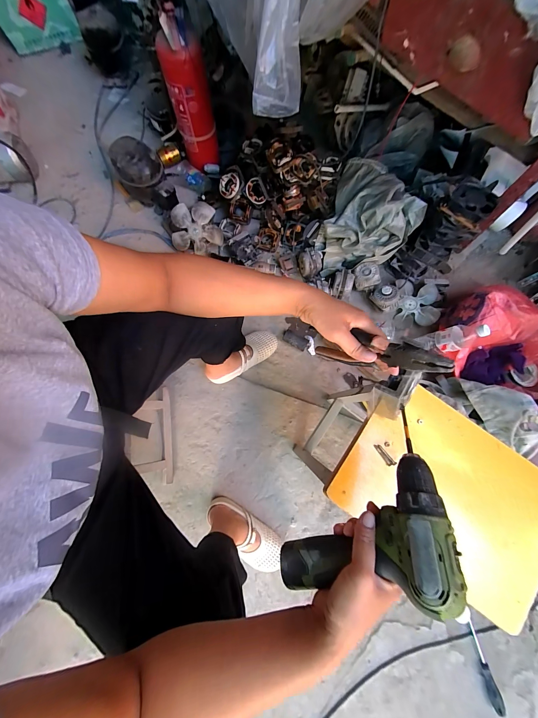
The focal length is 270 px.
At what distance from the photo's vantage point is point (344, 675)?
68.9 cm

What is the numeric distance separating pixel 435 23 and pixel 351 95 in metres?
0.73

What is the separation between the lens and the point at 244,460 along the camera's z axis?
82.6cm

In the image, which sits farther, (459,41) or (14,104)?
(14,104)

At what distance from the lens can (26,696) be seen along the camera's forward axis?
0.20m

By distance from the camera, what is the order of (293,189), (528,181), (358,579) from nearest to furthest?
(358,579) < (528,181) < (293,189)

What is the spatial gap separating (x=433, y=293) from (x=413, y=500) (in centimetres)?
83.2

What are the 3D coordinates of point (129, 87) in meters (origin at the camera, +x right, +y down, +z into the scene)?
(-0.622, -1.205, 1.178)

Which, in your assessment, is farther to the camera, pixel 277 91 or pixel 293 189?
pixel 293 189

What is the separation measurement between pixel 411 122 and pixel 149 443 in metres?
1.43

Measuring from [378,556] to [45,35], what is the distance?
2.09 meters

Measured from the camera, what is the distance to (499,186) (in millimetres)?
925

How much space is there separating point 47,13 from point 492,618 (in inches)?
89.36

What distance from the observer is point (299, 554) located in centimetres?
32.2

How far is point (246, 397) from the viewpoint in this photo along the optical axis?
868 mm

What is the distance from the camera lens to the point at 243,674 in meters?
0.25

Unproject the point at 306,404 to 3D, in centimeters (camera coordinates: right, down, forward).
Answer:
(12.4, 15.0, 86.5)

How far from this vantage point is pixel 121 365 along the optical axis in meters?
0.44

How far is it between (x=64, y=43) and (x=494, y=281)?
80.95 inches

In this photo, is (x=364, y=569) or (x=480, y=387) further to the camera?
(x=480, y=387)

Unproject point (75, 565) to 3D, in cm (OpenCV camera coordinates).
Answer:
(-26.7, 28.4, 36.4)

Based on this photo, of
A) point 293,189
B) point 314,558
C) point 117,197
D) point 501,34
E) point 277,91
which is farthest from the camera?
point 117,197

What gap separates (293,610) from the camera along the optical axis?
29.8cm
